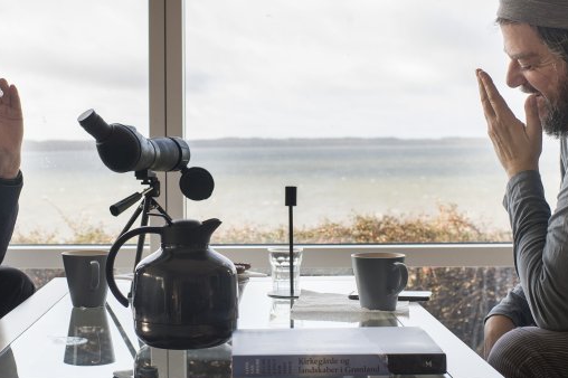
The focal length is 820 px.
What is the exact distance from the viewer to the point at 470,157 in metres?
3.26

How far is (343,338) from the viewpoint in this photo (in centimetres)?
120

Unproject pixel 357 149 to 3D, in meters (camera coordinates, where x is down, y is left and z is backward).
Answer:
(-0.23, -0.42, -4.81)

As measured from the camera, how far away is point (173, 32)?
101 inches

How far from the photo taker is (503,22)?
5.37 ft

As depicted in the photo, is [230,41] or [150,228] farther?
[230,41]

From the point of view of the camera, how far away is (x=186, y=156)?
5.86 feet

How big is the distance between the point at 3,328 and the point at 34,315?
0.13 metres

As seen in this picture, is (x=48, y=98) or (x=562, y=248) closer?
(x=562, y=248)

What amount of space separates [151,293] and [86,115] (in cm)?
34

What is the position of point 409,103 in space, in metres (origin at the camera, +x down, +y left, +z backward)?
(-0.33, -0.48, -3.17)

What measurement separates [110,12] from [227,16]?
1.36ft

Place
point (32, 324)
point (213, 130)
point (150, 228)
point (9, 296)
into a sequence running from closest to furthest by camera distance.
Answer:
point (150, 228) → point (32, 324) → point (9, 296) → point (213, 130)

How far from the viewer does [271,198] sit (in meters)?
2.95

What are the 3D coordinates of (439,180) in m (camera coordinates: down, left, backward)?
(-0.04, -0.72, -3.85)

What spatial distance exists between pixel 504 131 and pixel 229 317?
2.32 feet

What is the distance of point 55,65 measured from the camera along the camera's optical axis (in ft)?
9.35

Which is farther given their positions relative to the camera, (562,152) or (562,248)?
(562,152)

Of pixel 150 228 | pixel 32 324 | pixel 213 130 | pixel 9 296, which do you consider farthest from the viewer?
pixel 213 130

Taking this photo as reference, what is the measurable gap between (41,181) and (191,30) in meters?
0.89

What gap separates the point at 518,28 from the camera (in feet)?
5.26

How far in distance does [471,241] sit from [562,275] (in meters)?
1.41

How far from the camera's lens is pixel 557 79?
1608 millimetres
